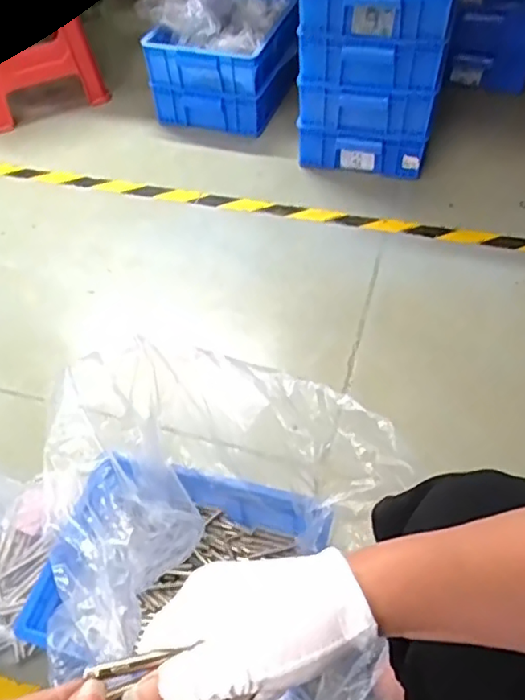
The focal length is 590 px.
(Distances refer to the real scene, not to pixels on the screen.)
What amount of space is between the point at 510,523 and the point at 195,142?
140.8 cm

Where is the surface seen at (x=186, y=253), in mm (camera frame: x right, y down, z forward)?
(-157, -199, 1240)

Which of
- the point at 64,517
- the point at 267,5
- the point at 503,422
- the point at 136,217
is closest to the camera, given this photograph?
the point at 64,517

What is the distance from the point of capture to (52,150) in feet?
5.293

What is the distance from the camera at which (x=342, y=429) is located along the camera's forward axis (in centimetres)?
73.4

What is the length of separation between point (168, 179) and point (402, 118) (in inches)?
23.55

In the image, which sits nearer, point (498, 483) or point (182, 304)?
point (498, 483)

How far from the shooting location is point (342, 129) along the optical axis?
131.2cm

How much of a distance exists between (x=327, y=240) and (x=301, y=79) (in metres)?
0.348

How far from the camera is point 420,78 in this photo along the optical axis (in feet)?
3.856

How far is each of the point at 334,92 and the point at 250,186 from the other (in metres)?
0.303

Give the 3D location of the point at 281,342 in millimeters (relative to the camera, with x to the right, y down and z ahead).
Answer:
(37, -14, 1148)

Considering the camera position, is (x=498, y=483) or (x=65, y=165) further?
(x=65, y=165)

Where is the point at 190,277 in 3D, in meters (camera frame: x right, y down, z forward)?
(-0.146, -0.146, 1.213)

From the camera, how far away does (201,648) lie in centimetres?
28.0

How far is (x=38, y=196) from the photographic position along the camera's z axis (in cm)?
137.3

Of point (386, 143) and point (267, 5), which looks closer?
point (386, 143)

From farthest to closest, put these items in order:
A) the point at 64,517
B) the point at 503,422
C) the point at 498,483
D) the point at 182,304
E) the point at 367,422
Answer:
1. the point at 182,304
2. the point at 503,422
3. the point at 367,422
4. the point at 64,517
5. the point at 498,483

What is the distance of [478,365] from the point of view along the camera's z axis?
1112 millimetres

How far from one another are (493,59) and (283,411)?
120.1cm

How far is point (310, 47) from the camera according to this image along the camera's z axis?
1203 mm

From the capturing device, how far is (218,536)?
839mm

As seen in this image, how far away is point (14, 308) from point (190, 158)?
58.4 cm
